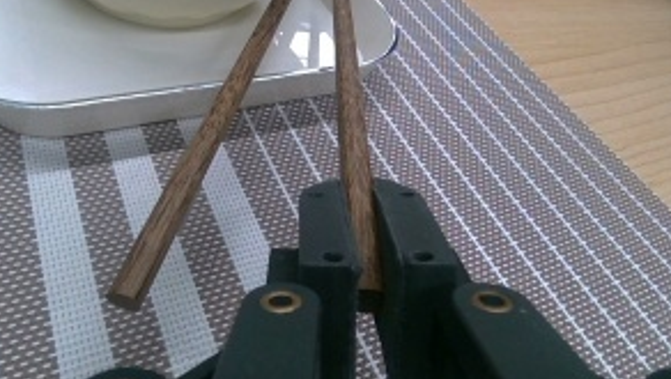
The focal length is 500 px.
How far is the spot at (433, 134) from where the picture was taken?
18.7 cm

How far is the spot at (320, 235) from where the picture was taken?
8.5 cm

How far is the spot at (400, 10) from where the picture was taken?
24.1 cm

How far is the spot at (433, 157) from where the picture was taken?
17.9 cm

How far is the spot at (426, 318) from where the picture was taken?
7.8 cm

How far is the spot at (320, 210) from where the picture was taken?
9.4 cm

